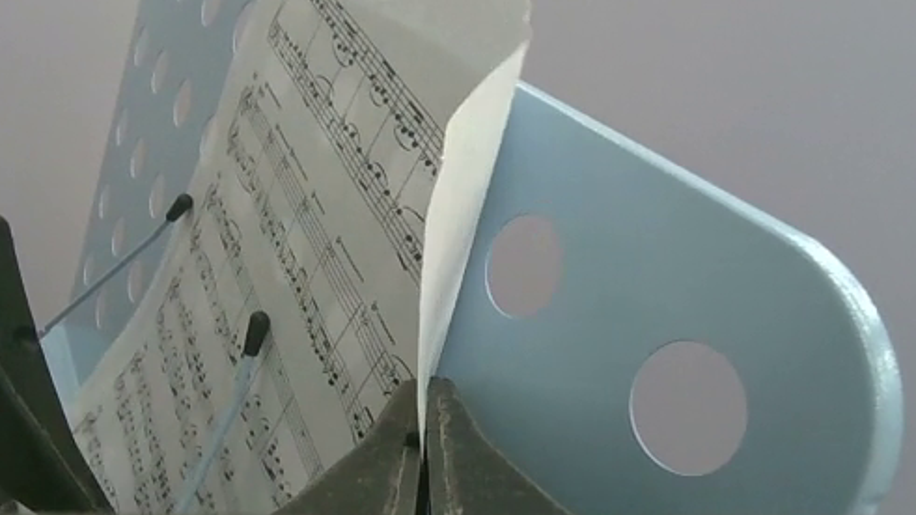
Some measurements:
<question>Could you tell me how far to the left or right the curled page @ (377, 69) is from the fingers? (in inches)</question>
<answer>For the curled page @ (377, 69): 0.5in to the left.</answer>
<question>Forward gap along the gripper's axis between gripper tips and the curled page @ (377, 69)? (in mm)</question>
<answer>About 86mm along the axis.</answer>
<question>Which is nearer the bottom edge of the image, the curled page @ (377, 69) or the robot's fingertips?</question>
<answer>The robot's fingertips are nearer the bottom of the image than the curled page @ (377, 69).</answer>
